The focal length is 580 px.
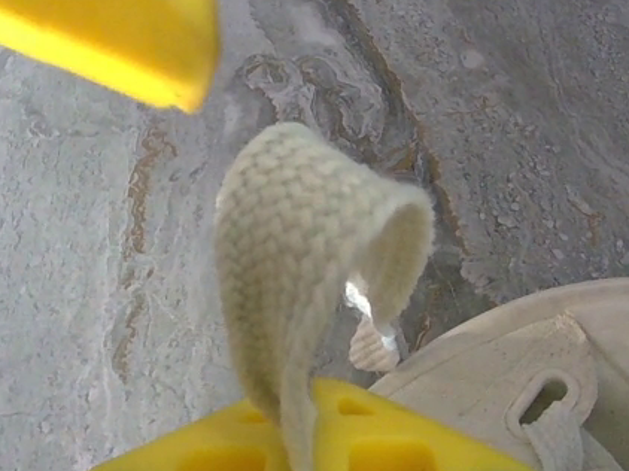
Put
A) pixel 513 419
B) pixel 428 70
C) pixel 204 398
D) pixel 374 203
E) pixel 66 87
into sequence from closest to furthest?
pixel 374 203
pixel 513 419
pixel 204 398
pixel 428 70
pixel 66 87

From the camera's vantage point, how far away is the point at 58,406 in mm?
232

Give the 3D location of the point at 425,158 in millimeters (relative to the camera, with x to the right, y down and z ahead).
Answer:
(48, -33, 249)

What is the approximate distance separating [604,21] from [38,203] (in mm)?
278

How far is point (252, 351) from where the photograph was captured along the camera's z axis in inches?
2.88

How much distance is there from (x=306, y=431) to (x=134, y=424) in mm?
175

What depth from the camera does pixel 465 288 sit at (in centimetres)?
22.5

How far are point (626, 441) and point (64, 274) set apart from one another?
0.717 feet

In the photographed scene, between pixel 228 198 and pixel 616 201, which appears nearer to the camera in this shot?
pixel 228 198

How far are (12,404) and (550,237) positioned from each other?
22.4 centimetres

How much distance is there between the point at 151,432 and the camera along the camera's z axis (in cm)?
22.3

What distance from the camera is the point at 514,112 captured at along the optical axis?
251mm

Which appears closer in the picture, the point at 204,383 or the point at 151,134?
the point at 204,383

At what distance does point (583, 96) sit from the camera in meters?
0.249

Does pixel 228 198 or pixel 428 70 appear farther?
pixel 428 70

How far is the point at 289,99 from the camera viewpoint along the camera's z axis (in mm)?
274

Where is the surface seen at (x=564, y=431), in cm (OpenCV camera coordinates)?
(6.3, 4.9, 15.1)

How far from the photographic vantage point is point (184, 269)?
0.811 ft

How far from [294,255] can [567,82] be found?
0.229 meters

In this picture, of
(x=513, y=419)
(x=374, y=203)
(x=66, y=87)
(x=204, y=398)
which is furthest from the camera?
(x=66, y=87)

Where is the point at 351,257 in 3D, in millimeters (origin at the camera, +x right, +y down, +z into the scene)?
(4, 2, 64)

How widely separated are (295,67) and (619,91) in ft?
0.476

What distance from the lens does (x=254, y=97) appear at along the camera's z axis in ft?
0.910
